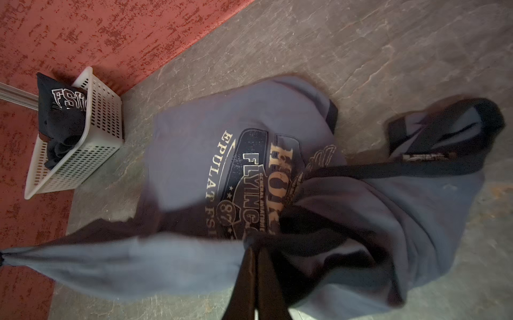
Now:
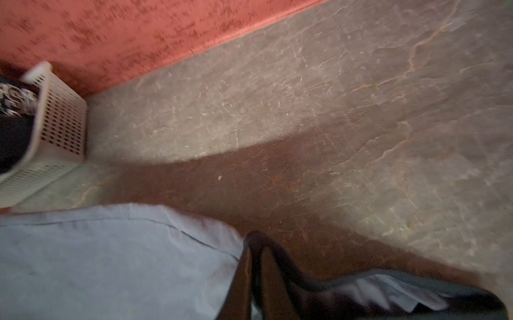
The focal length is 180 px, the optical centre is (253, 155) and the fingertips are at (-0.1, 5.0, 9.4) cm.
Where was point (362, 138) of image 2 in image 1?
[349, 69]
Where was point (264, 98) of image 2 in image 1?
[262, 58]
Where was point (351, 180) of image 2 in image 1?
[341, 107]
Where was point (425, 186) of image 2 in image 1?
[408, 95]
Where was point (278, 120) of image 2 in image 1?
[275, 72]
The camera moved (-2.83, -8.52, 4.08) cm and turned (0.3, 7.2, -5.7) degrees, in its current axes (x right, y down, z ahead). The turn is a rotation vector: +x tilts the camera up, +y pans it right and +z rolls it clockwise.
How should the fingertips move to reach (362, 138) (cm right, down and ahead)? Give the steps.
Same point in image 1: (349, 69)
Lens distortion: small, but non-square pixels can throw off triangulation
Estimated depth: about 24.8 cm
Right of the camera = (x - centre x) * depth / focal length = (362 - 253) * 24.8 / 180 = 15.0 cm
Down from the camera = (y - centre y) * depth / focal length = (138 - 155) * 24.8 / 180 = -2.3 cm
Offset = (right, down, depth) - fingertips = (15.0, -2.3, 24.8) - (-0.1, 5.0, 9.4) = (15.1, -7.3, 15.4) cm
Between the fingers? no
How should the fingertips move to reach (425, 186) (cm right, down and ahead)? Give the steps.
Same point in image 1: (408, 95)
Lens distortion: small, but non-square pixels can throw off triangulation
Estimated depth: about 21.1 cm
Right of the camera: about 20.2 cm
Down from the camera: about 3.3 cm
Offset = (right, down, depth) - fingertips = (20.2, 3.3, 21.1) - (-0.1, 5.0, 9.4) = (20.3, -1.7, 11.7) cm
Between the fingers? no
